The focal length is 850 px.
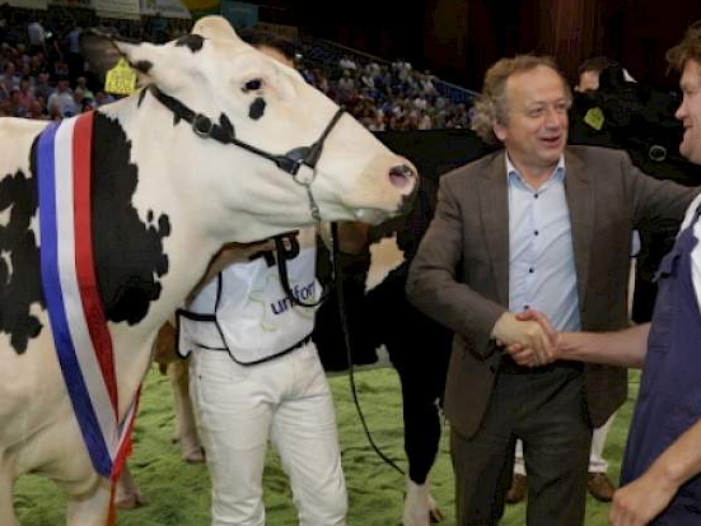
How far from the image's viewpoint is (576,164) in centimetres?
233

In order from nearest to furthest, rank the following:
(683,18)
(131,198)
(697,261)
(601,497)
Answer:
1. (697,261)
2. (131,198)
3. (601,497)
4. (683,18)

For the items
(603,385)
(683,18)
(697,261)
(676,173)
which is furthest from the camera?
(683,18)

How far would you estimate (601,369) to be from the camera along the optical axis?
7.58 ft

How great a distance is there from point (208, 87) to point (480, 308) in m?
0.83

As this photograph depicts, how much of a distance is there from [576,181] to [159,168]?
1094 millimetres

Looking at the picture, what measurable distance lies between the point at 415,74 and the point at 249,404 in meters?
18.4

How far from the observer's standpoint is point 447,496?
11.9 feet

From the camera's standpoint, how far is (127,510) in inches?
138

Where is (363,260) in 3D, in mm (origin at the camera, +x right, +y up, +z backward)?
(49, 9, -3256)

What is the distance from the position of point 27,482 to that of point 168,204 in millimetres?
2376

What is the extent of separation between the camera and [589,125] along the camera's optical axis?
4045 mm

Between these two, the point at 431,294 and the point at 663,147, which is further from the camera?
the point at 663,147

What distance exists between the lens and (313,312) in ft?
7.69

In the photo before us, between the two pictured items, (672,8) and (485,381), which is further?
(672,8)

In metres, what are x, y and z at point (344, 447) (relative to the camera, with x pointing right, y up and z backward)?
(-0.03, -0.91, -4.18)

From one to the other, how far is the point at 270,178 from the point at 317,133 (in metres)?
0.14

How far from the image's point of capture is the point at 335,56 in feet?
62.0

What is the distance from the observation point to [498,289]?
2296 millimetres

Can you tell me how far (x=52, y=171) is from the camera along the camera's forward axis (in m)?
1.98

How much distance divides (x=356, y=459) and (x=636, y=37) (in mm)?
18275

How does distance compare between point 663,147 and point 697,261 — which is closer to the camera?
point 697,261

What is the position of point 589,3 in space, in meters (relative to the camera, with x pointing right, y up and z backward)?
(5.55, 6.02, -20.00)
